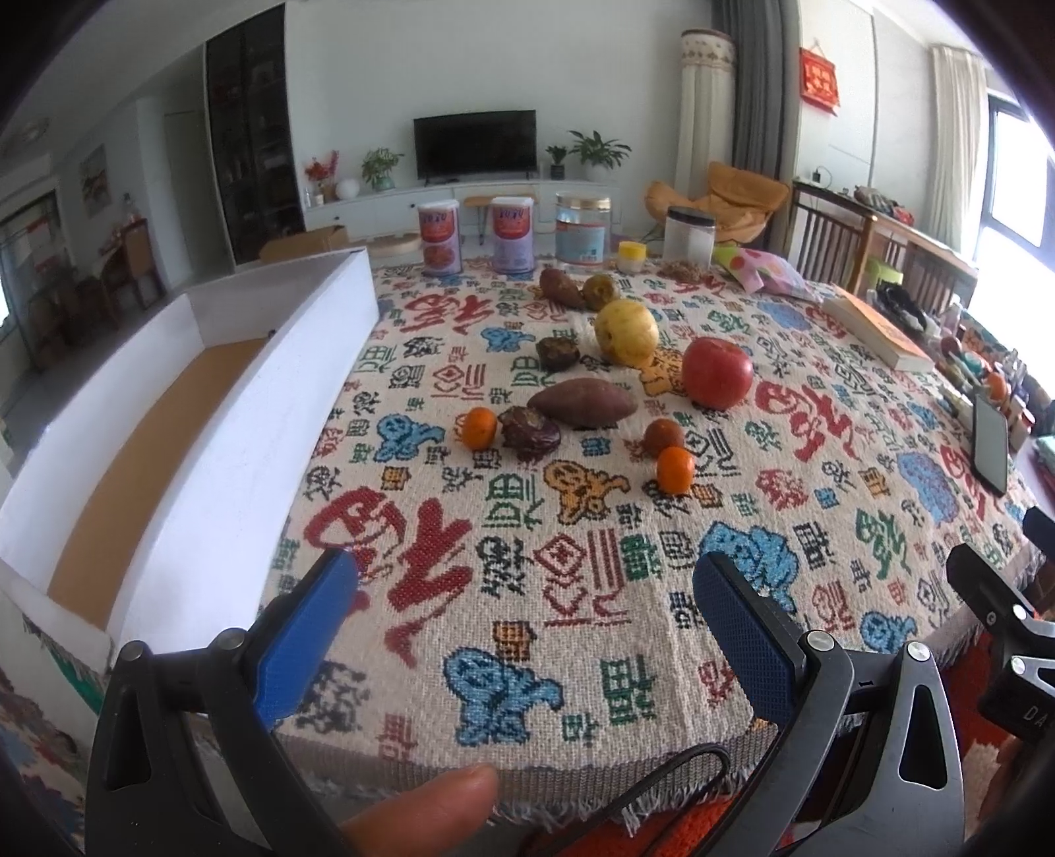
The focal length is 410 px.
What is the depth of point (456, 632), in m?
0.207
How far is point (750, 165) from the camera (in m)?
1.959
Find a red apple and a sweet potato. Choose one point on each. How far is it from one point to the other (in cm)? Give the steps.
Red apple: pixel (716, 367), depth ≈ 32.2 cm
Sweet potato: pixel (584, 403), depth ≈ 31.2 cm
Offset across the image ≈ 12.5 cm
Depth offset = 32.2 - 31.2 = 1.0 cm
Distance = √(offset across the image² + depth offset²) = √(12.5² + 1.0²) = 12.5 cm
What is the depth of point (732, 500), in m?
0.270
